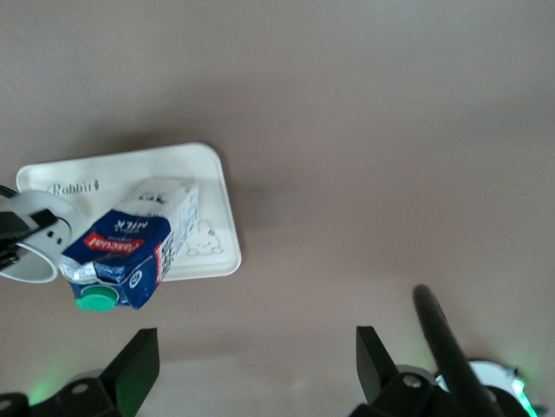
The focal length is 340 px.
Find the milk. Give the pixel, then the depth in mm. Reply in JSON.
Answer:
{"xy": [131, 247], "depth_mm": 318}

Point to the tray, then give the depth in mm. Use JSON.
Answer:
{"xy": [208, 174], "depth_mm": 475}

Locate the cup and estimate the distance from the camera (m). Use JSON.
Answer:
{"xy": [35, 243], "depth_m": 0.354}

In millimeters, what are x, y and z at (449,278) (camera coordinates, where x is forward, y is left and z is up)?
(553, -282, -114)

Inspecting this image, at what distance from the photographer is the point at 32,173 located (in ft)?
1.572

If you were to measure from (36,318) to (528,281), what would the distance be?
0.870 metres

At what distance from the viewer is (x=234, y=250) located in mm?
534

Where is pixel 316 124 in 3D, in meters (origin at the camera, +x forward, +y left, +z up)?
(0.447, -0.050, 0.113)

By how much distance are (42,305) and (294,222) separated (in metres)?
0.485

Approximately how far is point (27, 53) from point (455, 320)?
76.5 centimetres

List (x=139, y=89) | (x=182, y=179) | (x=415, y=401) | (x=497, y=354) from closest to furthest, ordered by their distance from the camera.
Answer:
1. (x=415, y=401)
2. (x=139, y=89)
3. (x=182, y=179)
4. (x=497, y=354)

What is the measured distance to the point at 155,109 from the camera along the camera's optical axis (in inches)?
17.54

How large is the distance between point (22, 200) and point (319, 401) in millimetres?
652

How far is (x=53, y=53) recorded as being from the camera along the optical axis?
41.9cm

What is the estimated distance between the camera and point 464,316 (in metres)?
0.589

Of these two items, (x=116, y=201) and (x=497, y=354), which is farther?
(x=497, y=354)

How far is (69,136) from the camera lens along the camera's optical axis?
1.523 feet

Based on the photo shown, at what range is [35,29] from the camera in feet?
1.336

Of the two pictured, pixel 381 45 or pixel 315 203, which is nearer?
pixel 381 45

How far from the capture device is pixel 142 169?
0.475m
